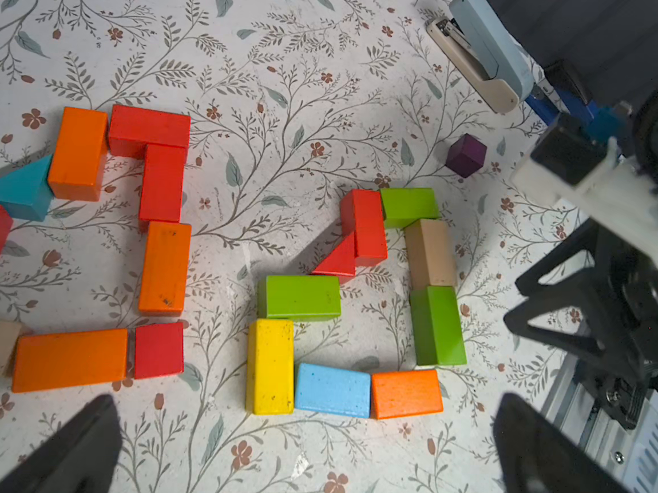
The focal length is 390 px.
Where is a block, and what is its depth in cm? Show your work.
Pixel: (162, 269)
Edges: (144, 267), (187, 272)
Apparent span = √((187 - 144)² + (272 - 267)²) = 43 px
Physical span ≈ 2.9 cm
Depth = focal length × physical span / apparent span = 390 × 2.9 / 43 = 26.3 cm
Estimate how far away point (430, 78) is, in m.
0.486
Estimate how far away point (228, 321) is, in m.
0.298
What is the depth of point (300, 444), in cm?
28.2
